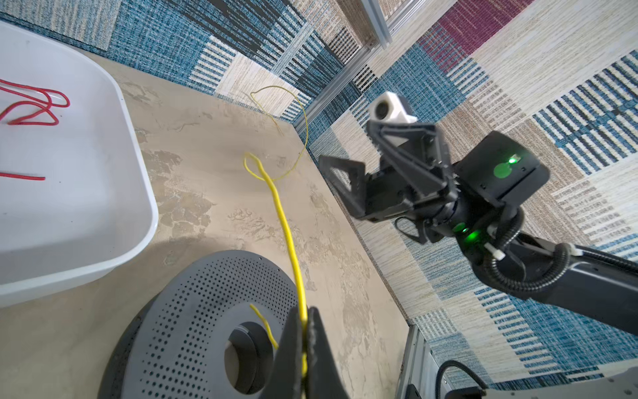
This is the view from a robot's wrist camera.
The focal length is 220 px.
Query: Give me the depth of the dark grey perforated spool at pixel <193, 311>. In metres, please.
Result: Its depth is about 0.197 metres.
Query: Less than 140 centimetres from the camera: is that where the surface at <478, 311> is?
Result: Yes.
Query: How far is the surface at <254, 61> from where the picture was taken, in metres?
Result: Maybe 0.553 metres.
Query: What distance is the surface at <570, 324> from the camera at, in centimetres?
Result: It's roughly 50.3 centimetres from the lens.
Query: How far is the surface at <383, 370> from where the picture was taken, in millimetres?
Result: Depth: 453 millimetres.
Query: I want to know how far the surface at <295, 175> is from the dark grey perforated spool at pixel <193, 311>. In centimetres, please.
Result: 45.0 centimetres or so.
